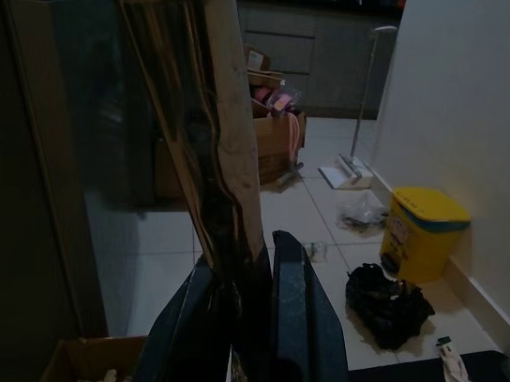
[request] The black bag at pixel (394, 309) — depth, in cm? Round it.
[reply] 109 cm.
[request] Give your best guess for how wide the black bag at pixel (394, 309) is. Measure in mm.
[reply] 239 mm.
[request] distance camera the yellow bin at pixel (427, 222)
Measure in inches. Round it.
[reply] 44 in.
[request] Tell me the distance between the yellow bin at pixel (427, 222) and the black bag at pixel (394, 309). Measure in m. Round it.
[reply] 0.27 m.
